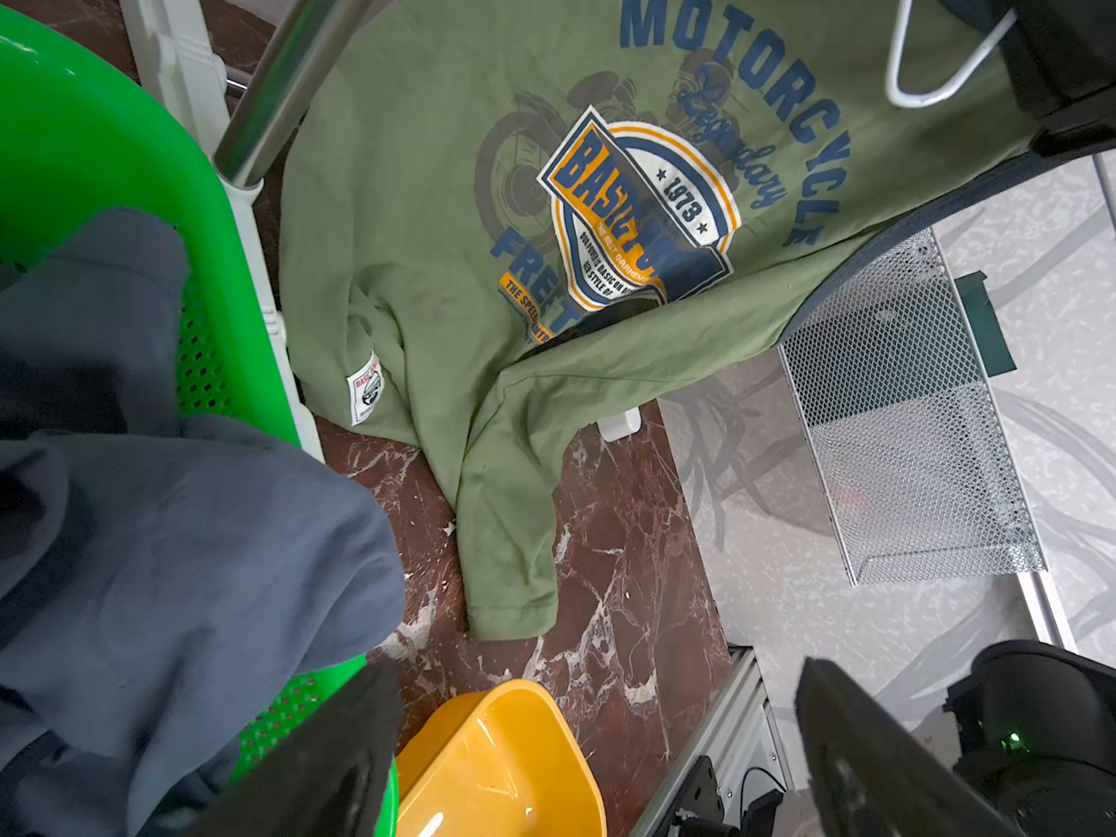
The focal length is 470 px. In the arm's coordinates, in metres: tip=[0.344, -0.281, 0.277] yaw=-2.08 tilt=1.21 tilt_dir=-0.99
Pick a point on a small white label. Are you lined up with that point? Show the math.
Small white label: at (368, 381)
Spot straight below the gripper: (197, 694)
Gap right in the picture: about 0.027 m
Gap up in the picture: about 0.174 m
Picture right, in the arm's axes = (cos(yaw), sin(yaw)) = (cos(-2.08), sin(-2.08)) = (-0.487, -0.873)
Picture up, in the arm's axes = (-sin(yaw), cos(yaw)) = (0.873, -0.487)
Move = gap right * picture right + gap up * picture up = 0.027 * (-0.487, -0.873) + 0.174 * (0.873, -0.487) = (0.139, -0.108) m
New position = tip + move = (0.344, -0.281) + (0.139, -0.108) = (0.483, -0.389) m
Length of the move = sqrt(0.139^2 + (-0.108)^2) = 0.176 m
Lined up (within 0.02 m)? 0.176 >= 0.02, so no
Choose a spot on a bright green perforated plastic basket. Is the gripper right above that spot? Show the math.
Bright green perforated plastic basket: at (54, 145)
Spot straight below the gripper: (197, 694)
Gap right in the picture: about -0.135 m
Gap up in the picture: about 0.192 m
Picture right, in the arm's axes = (cos(yaw), sin(yaw)) = (cos(-2.08), sin(-2.08)) = (-0.487, -0.873)
Picture up, in the arm's axes = (-sin(yaw), cos(yaw)) = (0.873, -0.487)
Move = gap right * picture right + gap up * picture up = -0.135 * (-0.487, -0.873) + 0.192 * (0.873, -0.487) = (0.233, 0.024) m
New position = tip + move = (0.344, -0.281) + (0.233, 0.024) = (0.577, -0.257) m
Length of the move = sqrt(0.233^2 + 0.024^2) = 0.234 m
Lined up (within 0.02 m)? 0.234 >= 0.02, so no
